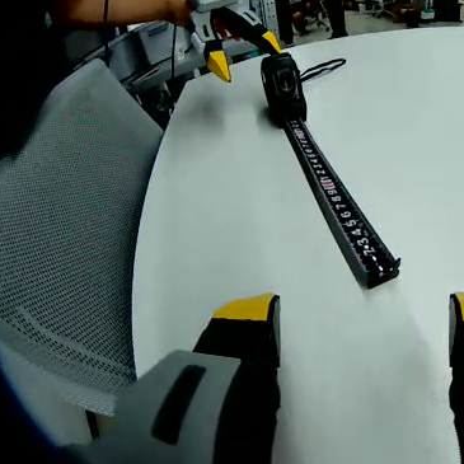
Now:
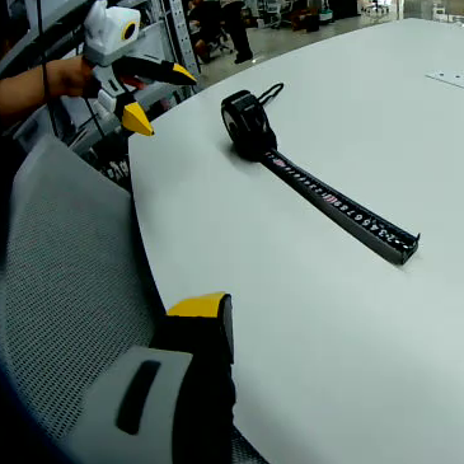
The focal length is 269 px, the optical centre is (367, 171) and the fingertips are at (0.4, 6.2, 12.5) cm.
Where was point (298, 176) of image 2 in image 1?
[309, 151]
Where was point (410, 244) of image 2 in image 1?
[386, 268]
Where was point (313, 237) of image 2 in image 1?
[296, 222]
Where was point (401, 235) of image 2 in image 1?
[381, 252]
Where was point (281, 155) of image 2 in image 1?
[305, 127]
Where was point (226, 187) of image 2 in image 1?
[242, 146]
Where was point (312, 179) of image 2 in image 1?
[320, 158]
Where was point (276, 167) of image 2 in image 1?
[294, 137]
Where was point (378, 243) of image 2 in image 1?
[350, 253]
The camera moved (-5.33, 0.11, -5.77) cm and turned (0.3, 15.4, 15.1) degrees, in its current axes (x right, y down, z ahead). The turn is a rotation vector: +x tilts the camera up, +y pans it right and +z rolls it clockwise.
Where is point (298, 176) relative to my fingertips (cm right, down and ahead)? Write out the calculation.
Same point in image 1: (309, 151)
Lens distortion: small
Without the rotation = (309, 151) rotated by (-0.3, -15.4, -15.1) degrees = (224, 178)
Parallax in x = 224 − 298 = -74 px
Pixels from centre = 224 − 367 = -143 px
Depth = (focal length × move right − pixels from centre × move ahead) ÷ parallax = (269 × (-5.33) − (-143) × (-5.77)) ÷ (-74) = (-1433.77 − 825.11) ÷ (-74) = -2258.88 ÷ (-74) = 30.5 cm
Right of the camera ≈ -8.0 cm
Down from the camera ≈ 0.6 cm
From the fingertips = (right, down, depth) − fingertips = (-8.0, 0.6, 30.5) − (0.4, 6.2, 12.5) = (-8.4, -5.6, 18.0) cm
Between the fingers? no
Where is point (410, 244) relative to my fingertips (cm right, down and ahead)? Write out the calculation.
Same point in image 1: (386, 268)
Lens distortion: small
Without the rotation = (386, 268) rotated by (-0.3, -15.4, -15.1) degrees = (339, 271)
Parallax in x = 339 − 410 = -71 px
Pixels from centre = 339 − 367 = -28 px
Depth = (focal length × move right − pixels from centre × move ahead) ÷ parallax = (269 × (-5.33) − (-28) × (-5.77)) ÷ (-71) = (-1433.77 − 161.56) ÷ (-71) = -1595.33 ÷ (-71) = 22.5 cm
Right of the camera ≈ 3.7 cm
Down from the camera ≈ 6.3 cm
From the fingertips = (right, down, depth) − fingertips = (3.7, 6.3, 22.5) − (0.4, 6.2, 12.5) = (3.3, 0.1, 10.0) cm
Between the fingers? no
